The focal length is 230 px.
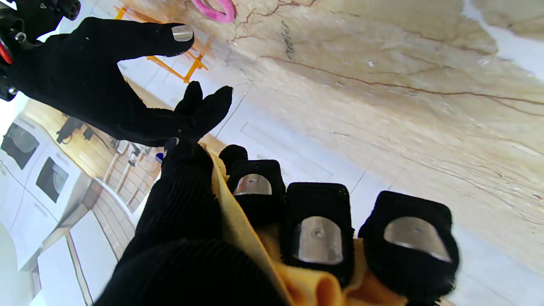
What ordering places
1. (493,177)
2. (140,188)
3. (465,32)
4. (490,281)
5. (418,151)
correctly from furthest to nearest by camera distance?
1. (140,188)
2. (490,281)
3. (418,151)
4. (493,177)
5. (465,32)

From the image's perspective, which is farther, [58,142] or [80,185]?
[58,142]

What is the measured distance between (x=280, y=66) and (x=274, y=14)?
7.6cm

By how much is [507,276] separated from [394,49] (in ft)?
1.44

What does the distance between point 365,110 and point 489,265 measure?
1.195ft

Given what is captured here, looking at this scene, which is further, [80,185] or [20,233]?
[20,233]

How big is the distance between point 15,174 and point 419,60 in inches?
50.44

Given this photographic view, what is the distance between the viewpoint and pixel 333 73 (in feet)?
0.55

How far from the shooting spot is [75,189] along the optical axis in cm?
75.9

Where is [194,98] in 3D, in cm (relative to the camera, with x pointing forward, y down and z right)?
(20.8, -5.6, -6.4)

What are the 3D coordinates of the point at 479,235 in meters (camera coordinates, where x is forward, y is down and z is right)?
(0.338, 0.110, 0.315)

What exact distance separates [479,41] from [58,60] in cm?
23.2

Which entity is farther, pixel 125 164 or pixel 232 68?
pixel 125 164

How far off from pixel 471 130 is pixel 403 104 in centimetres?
3.8

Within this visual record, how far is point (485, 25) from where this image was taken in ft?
0.24

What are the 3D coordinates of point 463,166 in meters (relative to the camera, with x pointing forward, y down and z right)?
(0.171, 0.004, 0.147)

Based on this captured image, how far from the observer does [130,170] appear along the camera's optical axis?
27.35 inches

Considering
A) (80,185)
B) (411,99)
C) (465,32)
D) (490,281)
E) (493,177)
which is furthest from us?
(80,185)

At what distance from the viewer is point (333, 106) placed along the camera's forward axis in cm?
22.8

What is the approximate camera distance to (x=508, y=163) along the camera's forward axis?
13.2 cm

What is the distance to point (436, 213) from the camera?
2.71 inches

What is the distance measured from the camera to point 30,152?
85.5 cm

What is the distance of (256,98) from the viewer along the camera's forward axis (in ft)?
1.49
